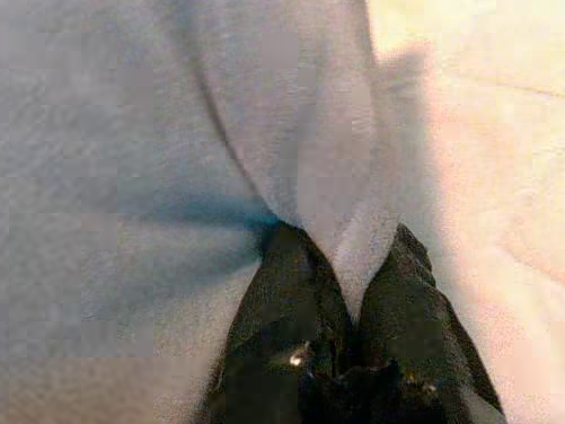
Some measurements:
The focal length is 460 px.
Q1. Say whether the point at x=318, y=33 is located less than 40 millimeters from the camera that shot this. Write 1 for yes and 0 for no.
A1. 0

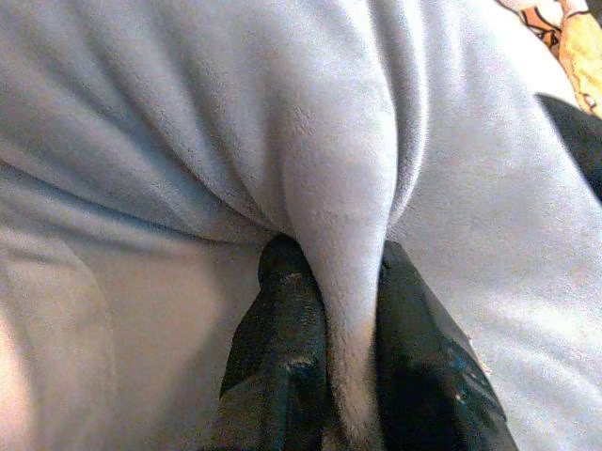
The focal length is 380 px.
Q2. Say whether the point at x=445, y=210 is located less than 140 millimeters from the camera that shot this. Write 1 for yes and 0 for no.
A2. 1

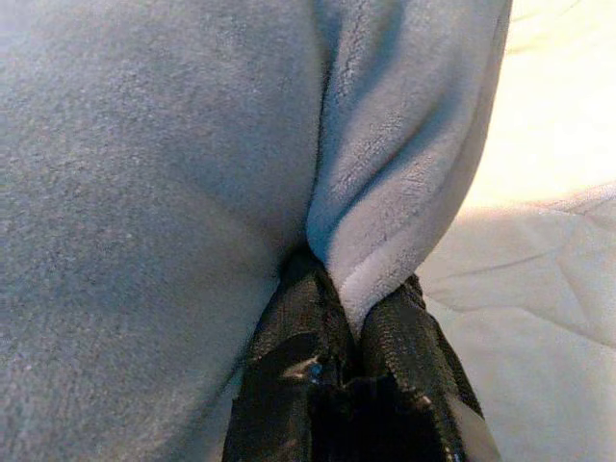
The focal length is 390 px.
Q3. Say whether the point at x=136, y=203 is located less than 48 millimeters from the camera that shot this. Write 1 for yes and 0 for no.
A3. 0

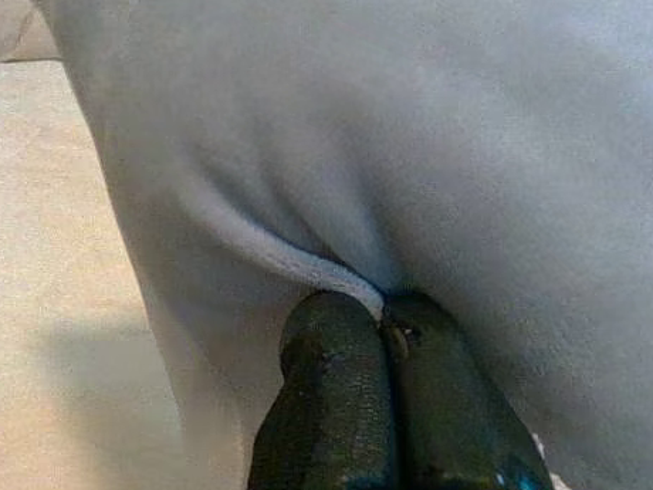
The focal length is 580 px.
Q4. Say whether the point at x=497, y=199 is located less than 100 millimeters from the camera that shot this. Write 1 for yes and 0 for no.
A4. 1

